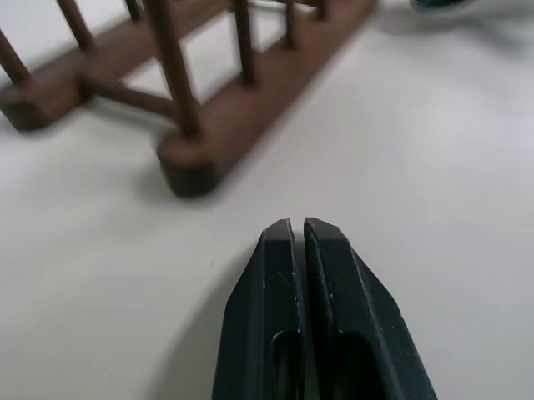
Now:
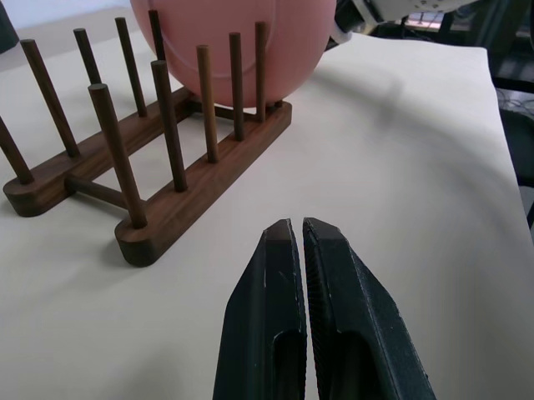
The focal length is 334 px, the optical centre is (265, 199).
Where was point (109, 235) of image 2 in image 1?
[149, 159]
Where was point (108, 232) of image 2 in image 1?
[147, 155]
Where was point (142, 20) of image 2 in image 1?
out of view
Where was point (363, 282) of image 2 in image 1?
on the gripper
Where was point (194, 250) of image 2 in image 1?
[274, 178]
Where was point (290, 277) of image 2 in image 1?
on the gripper
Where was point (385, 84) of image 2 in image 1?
out of view
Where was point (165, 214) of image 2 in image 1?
[229, 124]
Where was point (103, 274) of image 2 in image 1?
[145, 213]
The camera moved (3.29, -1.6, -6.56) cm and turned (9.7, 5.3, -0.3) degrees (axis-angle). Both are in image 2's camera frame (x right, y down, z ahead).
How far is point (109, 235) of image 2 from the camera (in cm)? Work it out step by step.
Same point in image 1: (149, 159)
Lens distortion: small
With the camera's turn undone = (149, 159) rotated by (-9.7, -5.3, 0.3) degrees = (114, 215)
Parallax in y = 215 - 235 = -20 px
Pixels from centre = 215 - 199 = 16 px
Depth = (focal length * move down - pixels from centre * move ahead) / parallax = (334 * (-1.6) - 16 * (-6.56)) / (-20) = (-534.4 - (-104.96)) / (-20) = -429.44 / (-20) = 21.5 cm
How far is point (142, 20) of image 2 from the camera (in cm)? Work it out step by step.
Same point in image 1: out of view, so can't triangulate
Depth ~ 29.6 cm
